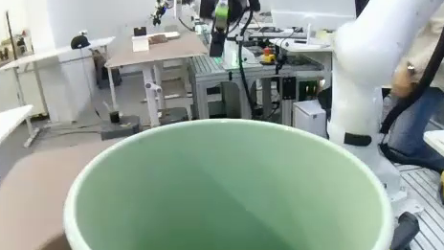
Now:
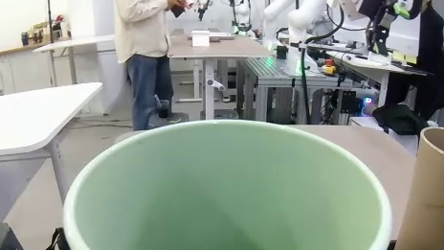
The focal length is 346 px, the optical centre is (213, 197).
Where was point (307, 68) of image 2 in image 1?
[244, 60]
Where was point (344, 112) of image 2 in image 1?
[287, 98]
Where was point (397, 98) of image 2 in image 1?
hidden
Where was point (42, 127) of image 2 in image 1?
out of view
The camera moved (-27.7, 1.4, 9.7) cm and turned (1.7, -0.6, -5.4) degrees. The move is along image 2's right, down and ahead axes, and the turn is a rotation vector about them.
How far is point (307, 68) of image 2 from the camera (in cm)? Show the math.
Same point in image 1: (244, 60)
Lens distortion: too large to triangulate
Depth by eye ≈ 190.2 cm
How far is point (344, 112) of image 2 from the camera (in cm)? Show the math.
Same point in image 1: (287, 98)
Lens distortion: too large to triangulate
Depth by eye ≈ 203.1 cm
